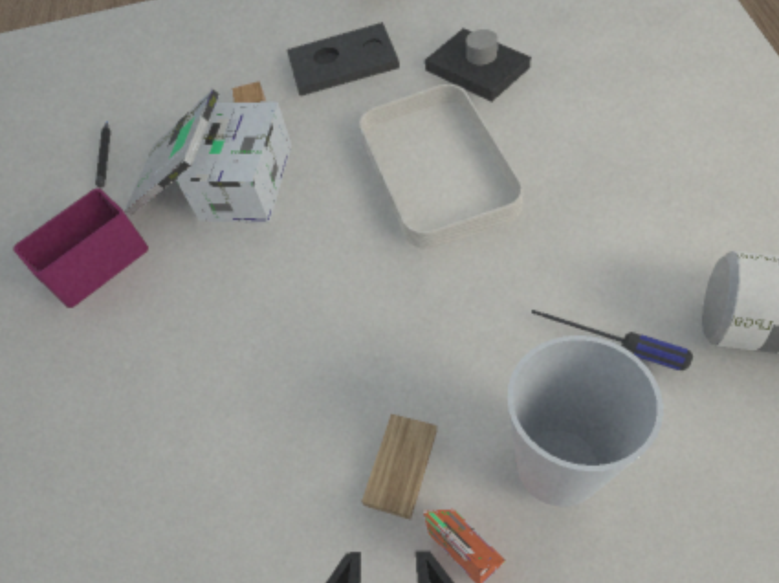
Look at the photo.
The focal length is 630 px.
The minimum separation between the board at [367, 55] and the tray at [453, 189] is 7.1 cm.
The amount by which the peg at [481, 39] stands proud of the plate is 1.8 cm.
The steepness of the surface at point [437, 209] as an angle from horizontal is 0°.
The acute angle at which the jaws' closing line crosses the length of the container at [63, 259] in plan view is 43°.
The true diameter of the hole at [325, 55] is 2.9 cm.
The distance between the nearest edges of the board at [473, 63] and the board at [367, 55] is 2.8 cm.
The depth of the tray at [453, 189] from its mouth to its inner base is 1.9 cm.
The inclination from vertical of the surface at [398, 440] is 90°.
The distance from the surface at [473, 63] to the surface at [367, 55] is 11.5 cm.
